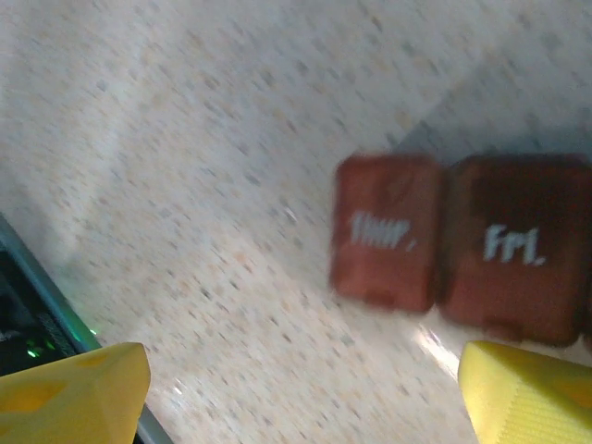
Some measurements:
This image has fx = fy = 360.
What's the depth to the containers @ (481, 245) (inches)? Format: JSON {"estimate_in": 3.3}
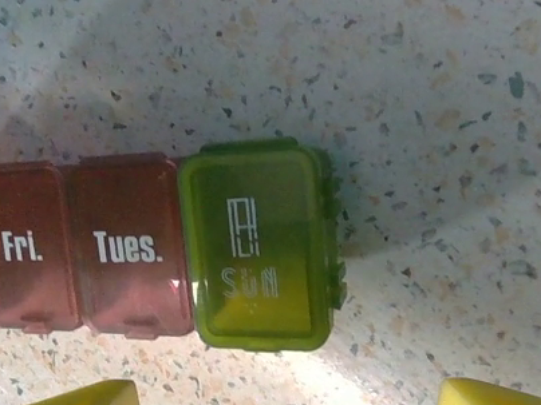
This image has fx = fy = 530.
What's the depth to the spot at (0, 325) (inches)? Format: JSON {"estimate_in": 5.1}
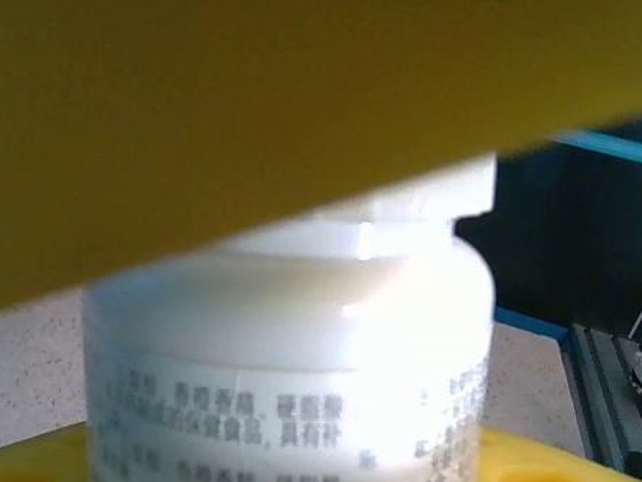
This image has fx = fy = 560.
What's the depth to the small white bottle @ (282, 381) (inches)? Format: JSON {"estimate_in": 1.9}
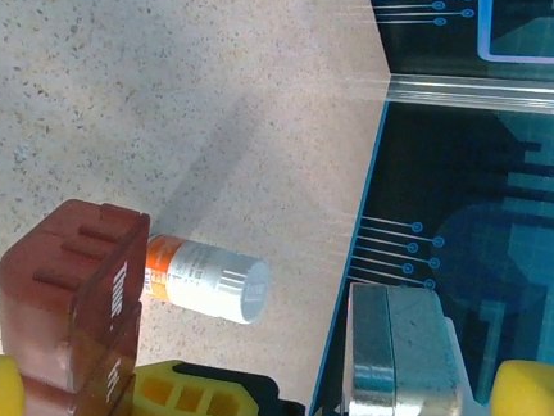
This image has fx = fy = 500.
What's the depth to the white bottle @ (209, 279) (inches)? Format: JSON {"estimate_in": 11.9}
